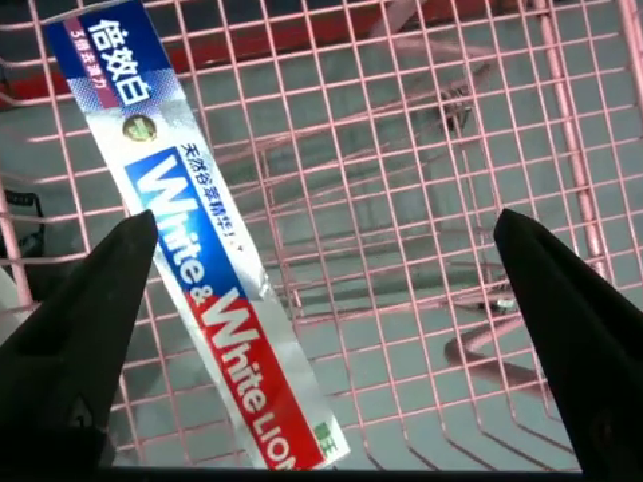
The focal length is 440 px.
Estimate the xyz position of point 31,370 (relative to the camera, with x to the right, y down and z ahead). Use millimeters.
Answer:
(-48, 22, 69)

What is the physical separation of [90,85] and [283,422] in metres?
0.174

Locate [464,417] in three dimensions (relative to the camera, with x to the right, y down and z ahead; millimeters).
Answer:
(280, 352, 901)

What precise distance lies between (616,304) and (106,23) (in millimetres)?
217

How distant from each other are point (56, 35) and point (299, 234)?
2.233 feet

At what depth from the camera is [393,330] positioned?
0.930 m

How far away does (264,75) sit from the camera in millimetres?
869

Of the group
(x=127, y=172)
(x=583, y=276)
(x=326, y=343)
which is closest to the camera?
(x=583, y=276)

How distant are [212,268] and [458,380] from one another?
826 mm

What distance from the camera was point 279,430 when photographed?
0.646ft

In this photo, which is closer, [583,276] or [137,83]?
[583,276]

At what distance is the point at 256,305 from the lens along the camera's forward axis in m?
0.198

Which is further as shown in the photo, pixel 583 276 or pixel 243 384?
pixel 243 384

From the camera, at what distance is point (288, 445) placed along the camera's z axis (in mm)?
198

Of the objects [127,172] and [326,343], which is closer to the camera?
[127,172]

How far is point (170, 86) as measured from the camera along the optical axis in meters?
0.196

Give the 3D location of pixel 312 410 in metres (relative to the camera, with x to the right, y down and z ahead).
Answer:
(-0.005, 0.078, 0.202)

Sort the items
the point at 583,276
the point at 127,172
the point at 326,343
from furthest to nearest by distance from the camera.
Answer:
the point at 326,343, the point at 127,172, the point at 583,276

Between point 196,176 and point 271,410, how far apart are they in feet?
0.363

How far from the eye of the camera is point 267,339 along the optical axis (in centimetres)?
19.8

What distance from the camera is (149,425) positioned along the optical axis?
2.793 ft

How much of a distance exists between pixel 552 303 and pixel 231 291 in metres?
0.131

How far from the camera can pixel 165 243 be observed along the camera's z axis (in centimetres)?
19.0
